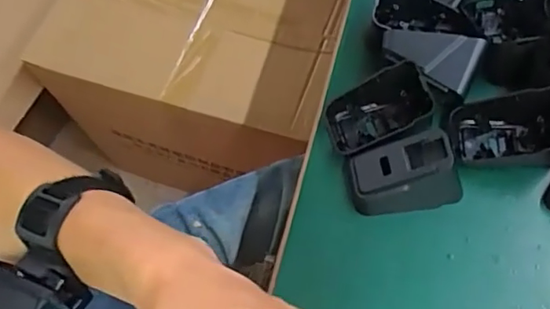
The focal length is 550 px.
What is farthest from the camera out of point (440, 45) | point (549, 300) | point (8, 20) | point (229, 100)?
point (8, 20)

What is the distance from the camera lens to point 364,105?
1.214 feet

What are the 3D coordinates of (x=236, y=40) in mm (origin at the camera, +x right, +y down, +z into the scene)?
(-57, -173, 824)

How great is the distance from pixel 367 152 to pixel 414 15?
0.115 m

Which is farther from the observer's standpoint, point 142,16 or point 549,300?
point 142,16

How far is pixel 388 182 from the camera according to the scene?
327 millimetres

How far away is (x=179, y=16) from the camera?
868mm

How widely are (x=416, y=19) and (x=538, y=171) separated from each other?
0.134 meters

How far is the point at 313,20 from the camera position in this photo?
812 mm

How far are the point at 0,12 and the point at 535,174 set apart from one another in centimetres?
120.0

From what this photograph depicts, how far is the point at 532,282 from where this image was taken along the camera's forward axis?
1.025 feet

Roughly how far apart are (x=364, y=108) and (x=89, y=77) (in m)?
0.559

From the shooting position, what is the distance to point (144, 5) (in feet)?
2.904

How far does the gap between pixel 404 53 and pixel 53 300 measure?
0.254 meters

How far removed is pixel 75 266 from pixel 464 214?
231mm

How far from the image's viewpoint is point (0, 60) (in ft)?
4.075

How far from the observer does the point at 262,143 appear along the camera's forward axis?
78.3 cm

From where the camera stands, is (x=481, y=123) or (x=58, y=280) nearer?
(x=58, y=280)

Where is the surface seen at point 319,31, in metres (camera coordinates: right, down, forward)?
(0.066, -0.182, 0.797)

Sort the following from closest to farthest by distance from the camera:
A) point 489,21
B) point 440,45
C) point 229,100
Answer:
point 440,45
point 489,21
point 229,100

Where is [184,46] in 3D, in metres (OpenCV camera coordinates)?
(-0.139, -0.166, 0.838)

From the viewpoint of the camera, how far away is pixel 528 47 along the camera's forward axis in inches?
13.24

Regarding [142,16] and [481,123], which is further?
[142,16]
